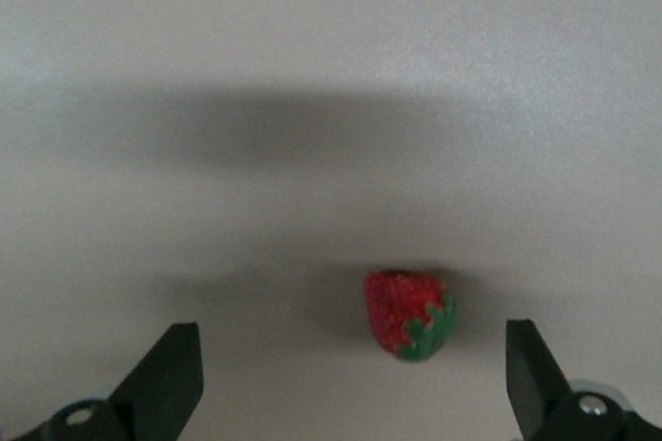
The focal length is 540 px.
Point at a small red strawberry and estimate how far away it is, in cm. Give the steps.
Pixel: (412, 315)
Endpoints: (407, 271), (414, 360)
Span in the image = sqrt((414 - 407)^2 + (360 - 271)^2) = 89 px
True span ≈ 3.1 cm
Depth = focal length * true span / span in the image = 540 * 3.1 / 89 = 18.8 cm
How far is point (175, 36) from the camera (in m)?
0.200
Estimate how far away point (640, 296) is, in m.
0.202
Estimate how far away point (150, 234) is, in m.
0.204
